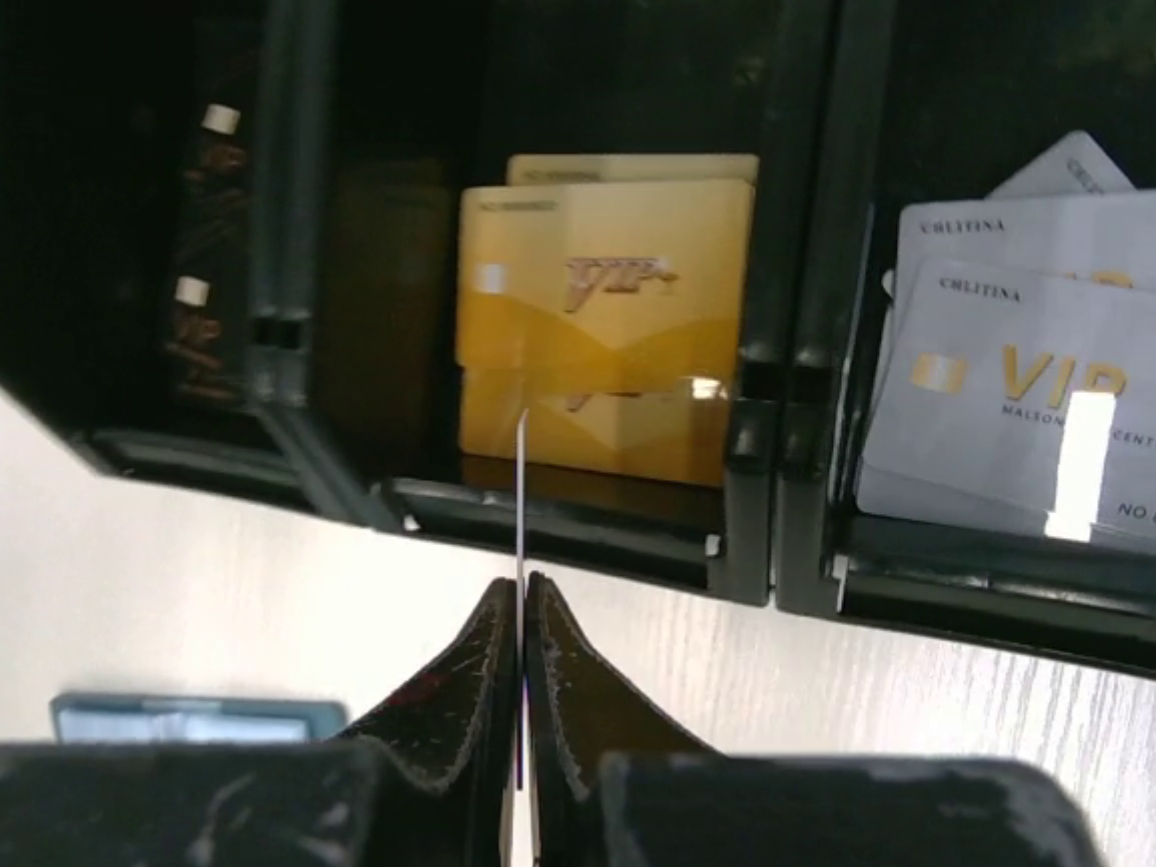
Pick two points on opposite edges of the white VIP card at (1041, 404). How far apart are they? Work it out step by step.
True span ≈ 5.8 cm
Opposite edges: (1021, 521), (1064, 278)
Apparent span = sqrt((1064 - 1021)^2 + (521 - 278)^2) = 247 px
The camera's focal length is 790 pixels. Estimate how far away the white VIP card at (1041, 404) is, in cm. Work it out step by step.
Distance from the camera = focal length * true span / apparent span = 790 * 5.8 / 247 = 18.6 cm
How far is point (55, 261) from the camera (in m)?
0.253
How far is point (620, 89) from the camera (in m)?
0.229
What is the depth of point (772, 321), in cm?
14.8
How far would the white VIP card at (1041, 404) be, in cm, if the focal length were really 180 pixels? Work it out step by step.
Distance from the camera = focal length * true span / apparent span = 180 * 5.8 / 247 = 4.2 cm
